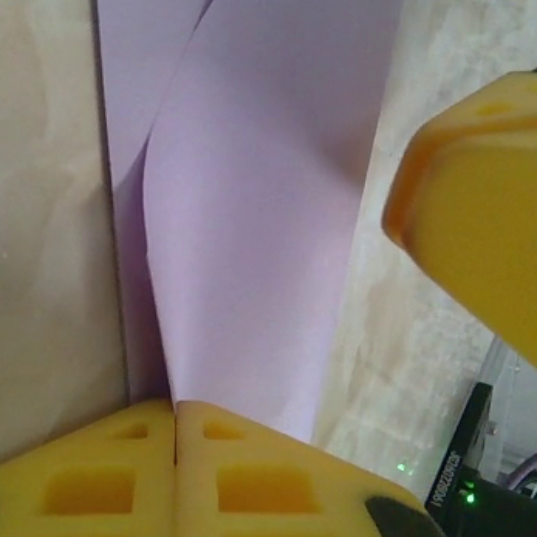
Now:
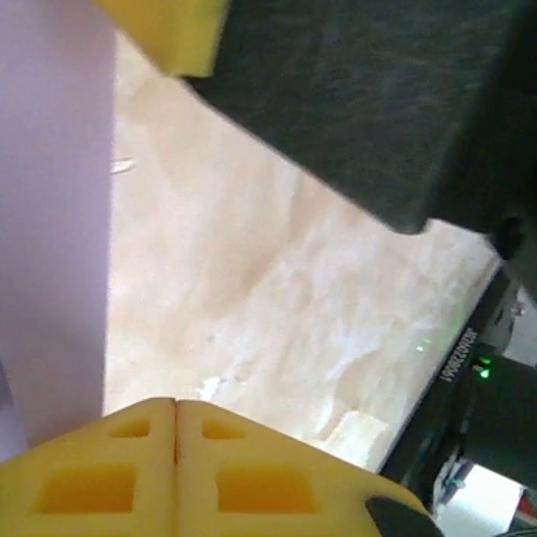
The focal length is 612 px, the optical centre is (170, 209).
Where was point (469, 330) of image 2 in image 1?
[453, 453]
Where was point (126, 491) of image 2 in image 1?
on the gripper
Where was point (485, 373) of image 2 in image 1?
[470, 498]
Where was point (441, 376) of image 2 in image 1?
[431, 501]
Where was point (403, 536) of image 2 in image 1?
on the gripper
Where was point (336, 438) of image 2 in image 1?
out of view
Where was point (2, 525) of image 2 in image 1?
on the gripper
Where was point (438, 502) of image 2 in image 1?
out of view
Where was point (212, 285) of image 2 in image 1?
hidden
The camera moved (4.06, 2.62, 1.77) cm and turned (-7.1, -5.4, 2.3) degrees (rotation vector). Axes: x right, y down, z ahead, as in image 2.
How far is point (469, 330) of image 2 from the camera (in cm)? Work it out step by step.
Match in image 1: (453, 453)
Lens distortion: small
Without the rotation = (453, 453) rotated by (7.1, 5.4, -2.3) degrees = (521, 366)
Parallax in x = 521 - 469 = 52 px
Pixels from centre = 521 - 170 = 351 px
Depth = (focal length * move right - pixels from centre * move ahead) / parallax = (612 * 4.06 - 351 * 1.77) / 52 = (2484.72 - 621.27) / 52 = 1863.45 / 52 = 35.8 cm
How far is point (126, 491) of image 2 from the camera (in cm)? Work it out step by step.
Match in image 1: it moves with the camera, so can't triangulate
Depth by eye: about 7.3 cm
